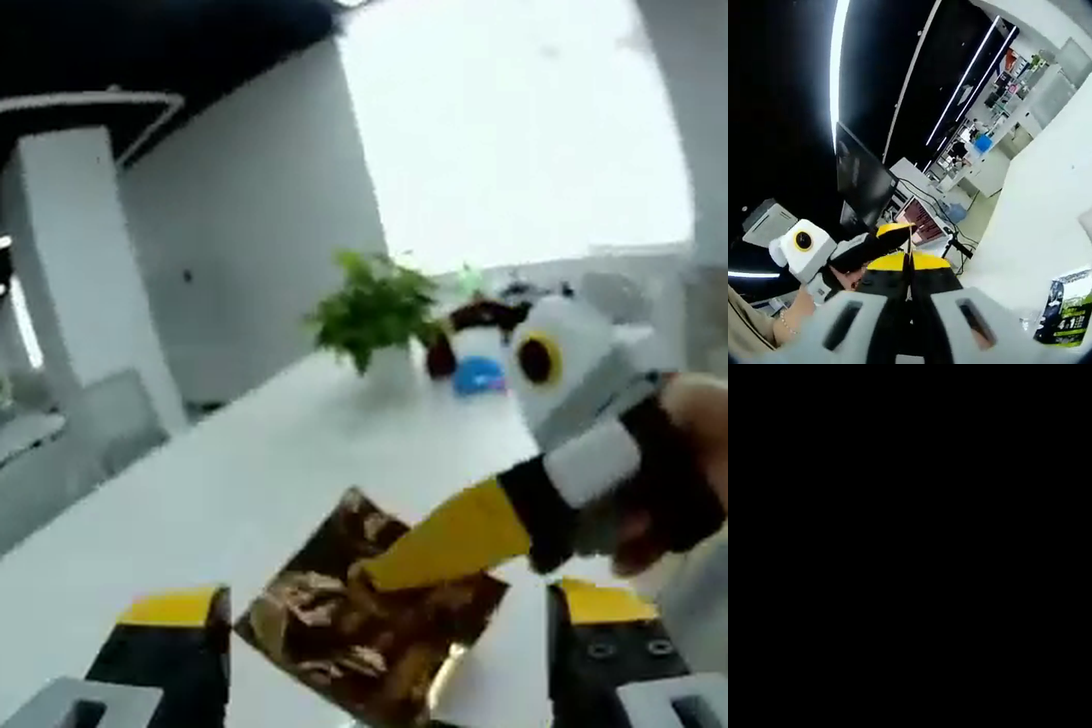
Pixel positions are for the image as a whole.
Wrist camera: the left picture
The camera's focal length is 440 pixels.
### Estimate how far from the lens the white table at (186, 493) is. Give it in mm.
858 mm.

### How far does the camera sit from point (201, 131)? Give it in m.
2.717 m.

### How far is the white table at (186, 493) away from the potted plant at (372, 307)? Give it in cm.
61.7 cm.

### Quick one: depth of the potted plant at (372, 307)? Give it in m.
1.081 m.

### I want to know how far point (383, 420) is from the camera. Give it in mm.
992 mm.

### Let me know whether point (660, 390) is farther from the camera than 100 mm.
Yes.

